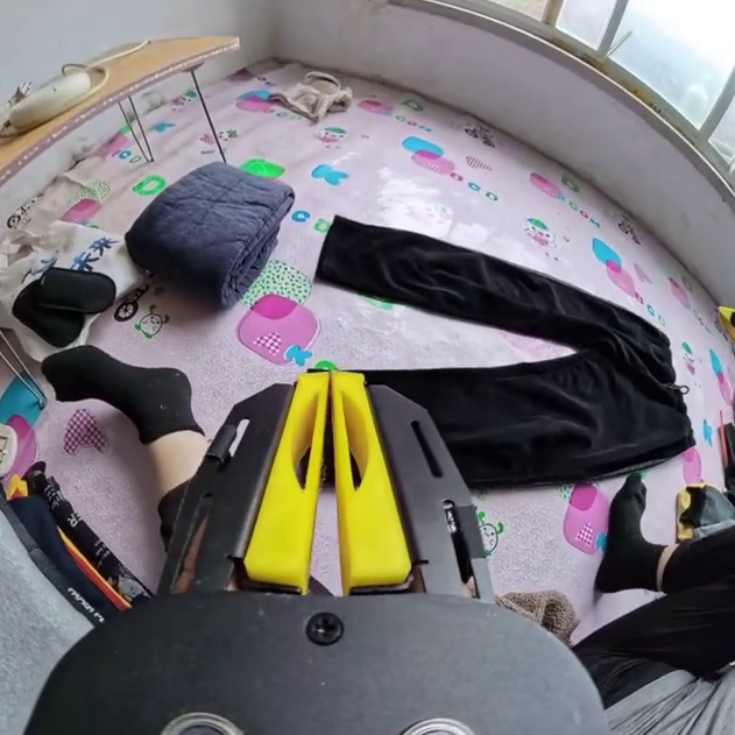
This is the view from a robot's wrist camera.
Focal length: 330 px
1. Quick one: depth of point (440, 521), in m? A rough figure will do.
0.07 meters from the camera.
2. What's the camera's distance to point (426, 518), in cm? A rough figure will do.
Roughly 7 centimeters.
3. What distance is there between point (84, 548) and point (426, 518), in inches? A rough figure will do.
Somewhere around 20 inches.
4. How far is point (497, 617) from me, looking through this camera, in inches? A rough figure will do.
The camera is 2 inches from point (497, 617).
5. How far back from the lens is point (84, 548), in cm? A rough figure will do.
Roughly 30 centimeters.
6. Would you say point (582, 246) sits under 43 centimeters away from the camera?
No.
